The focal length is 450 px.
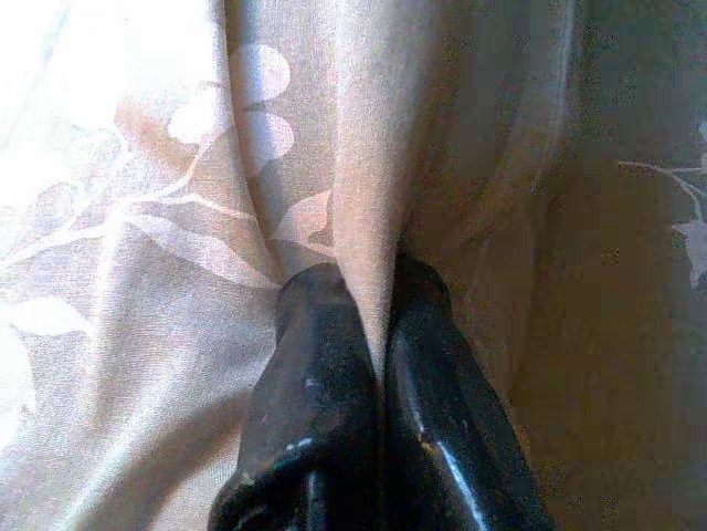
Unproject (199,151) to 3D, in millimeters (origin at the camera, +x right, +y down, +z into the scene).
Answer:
(-30, -21, 87)

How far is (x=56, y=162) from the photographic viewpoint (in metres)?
0.099

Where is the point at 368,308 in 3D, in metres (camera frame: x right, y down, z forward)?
(0.002, 0.007, 0.068)

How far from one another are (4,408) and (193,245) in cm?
4.9

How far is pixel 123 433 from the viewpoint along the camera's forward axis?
0.085m

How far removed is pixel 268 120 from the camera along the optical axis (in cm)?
8.7

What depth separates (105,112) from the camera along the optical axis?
9.5cm

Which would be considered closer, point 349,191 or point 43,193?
point 349,191

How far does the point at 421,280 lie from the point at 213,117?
52 millimetres

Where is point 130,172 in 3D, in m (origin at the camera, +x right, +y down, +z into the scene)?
(-0.045, -0.018, 0.090)

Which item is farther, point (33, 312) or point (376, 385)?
point (33, 312)

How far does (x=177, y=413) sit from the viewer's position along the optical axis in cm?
8.3

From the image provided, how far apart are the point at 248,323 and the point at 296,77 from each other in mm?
48

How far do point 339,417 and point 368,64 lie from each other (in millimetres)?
50

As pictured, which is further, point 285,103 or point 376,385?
point 285,103

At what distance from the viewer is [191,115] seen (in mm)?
87

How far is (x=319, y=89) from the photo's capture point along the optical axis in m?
0.085

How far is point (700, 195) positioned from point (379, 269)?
0.452 feet

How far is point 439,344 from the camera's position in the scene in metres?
0.062

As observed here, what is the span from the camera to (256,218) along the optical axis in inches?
3.45

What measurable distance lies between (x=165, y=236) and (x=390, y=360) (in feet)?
0.171
